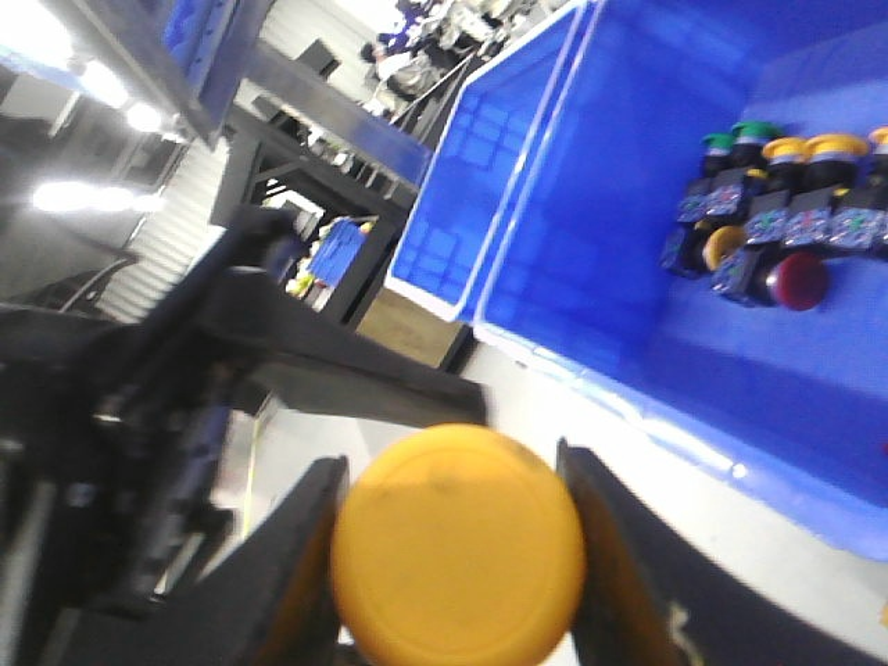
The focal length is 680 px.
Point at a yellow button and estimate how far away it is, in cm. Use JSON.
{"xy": [458, 562], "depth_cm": 9.8}
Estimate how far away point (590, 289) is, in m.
0.59
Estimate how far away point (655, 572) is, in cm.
7.6
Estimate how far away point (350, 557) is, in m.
0.10
